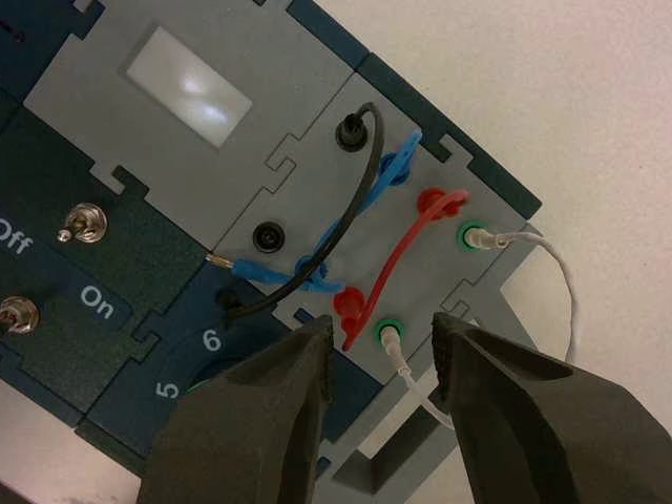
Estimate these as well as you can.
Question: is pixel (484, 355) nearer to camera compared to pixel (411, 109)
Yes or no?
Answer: Yes.

